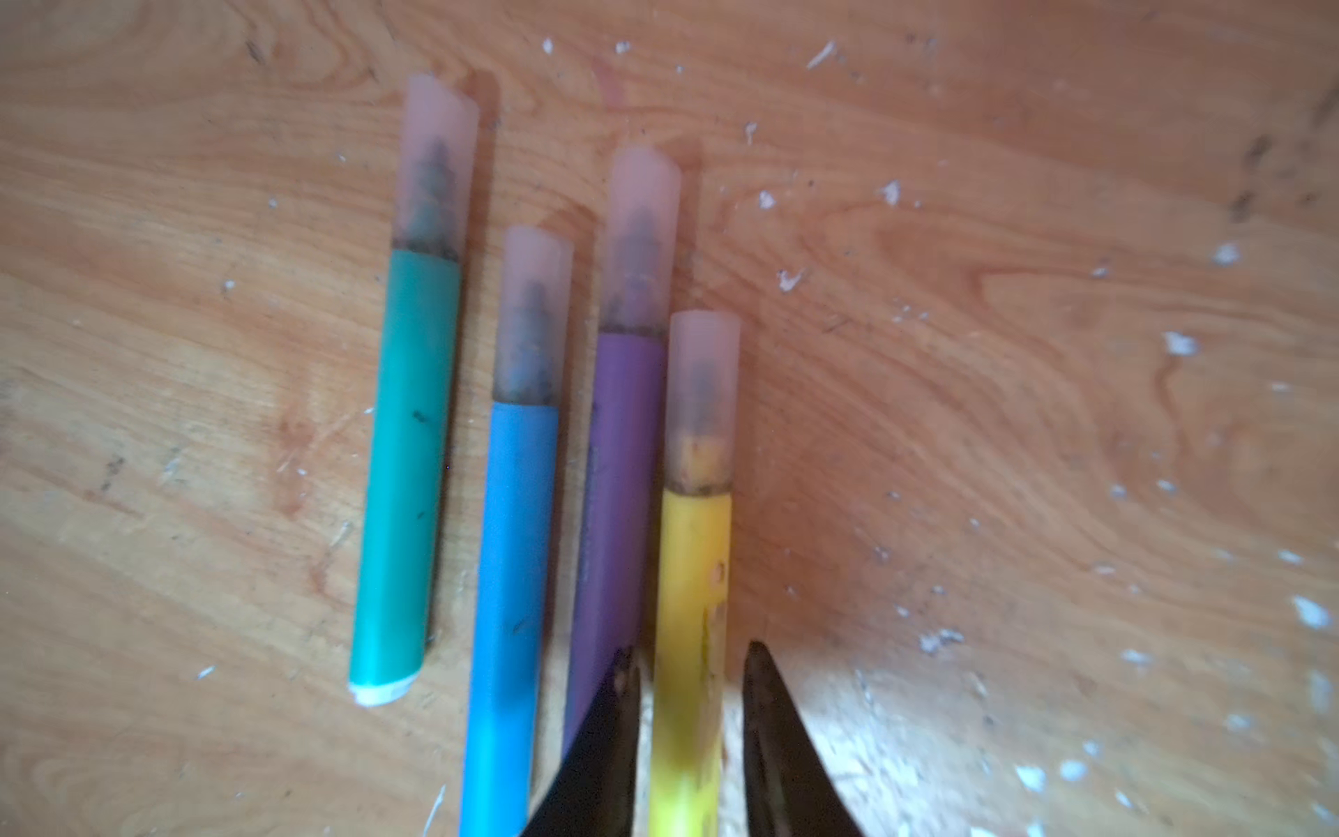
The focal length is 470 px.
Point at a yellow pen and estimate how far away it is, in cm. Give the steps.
Pixel: (704, 333)
Opposite edges: (659, 572), (727, 575)
Apparent size = sqrt((727 - 659)^2 + (575 - 572)^2) = 68 px
Physical size: about 1.4 cm
Distance = focal length * physical size / apparent size = 470 * 1.4 / 68 = 9.7 cm
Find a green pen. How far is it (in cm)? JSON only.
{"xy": [439, 132], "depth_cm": 10.8}
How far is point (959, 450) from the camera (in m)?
0.102
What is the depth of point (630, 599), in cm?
10.3
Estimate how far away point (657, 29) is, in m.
0.109
